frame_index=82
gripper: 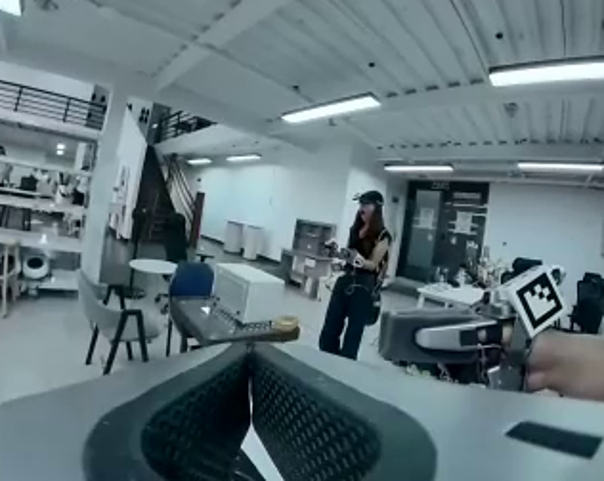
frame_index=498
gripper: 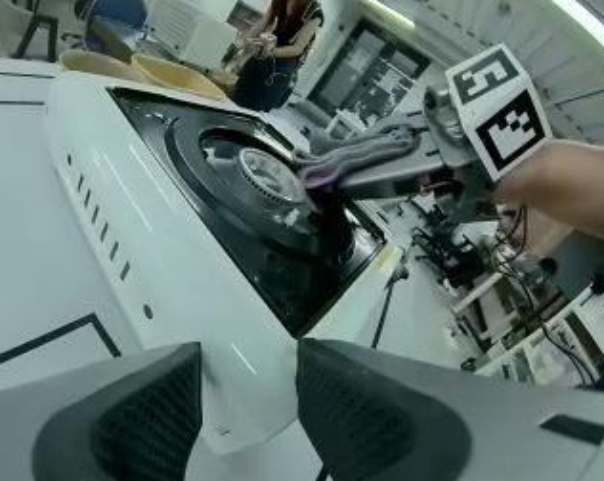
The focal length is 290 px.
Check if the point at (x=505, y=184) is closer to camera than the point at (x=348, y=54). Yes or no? Yes
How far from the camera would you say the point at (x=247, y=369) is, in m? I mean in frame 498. 0.11
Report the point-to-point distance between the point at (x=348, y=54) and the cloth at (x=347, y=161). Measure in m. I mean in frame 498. 6.42
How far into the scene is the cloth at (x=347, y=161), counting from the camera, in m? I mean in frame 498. 0.27
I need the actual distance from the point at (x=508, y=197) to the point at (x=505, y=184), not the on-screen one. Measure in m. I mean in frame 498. 0.03
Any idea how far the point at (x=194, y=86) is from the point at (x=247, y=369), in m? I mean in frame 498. 0.55
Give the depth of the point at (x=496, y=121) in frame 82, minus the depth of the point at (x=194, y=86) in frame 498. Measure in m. 3.08
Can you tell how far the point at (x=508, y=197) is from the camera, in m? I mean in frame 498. 0.27
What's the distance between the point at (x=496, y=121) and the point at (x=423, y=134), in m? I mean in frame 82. 1.22
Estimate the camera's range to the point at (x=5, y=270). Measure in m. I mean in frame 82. 1.73
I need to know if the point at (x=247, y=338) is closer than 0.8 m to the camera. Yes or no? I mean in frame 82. No
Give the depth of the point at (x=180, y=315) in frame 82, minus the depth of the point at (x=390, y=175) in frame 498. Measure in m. 1.42
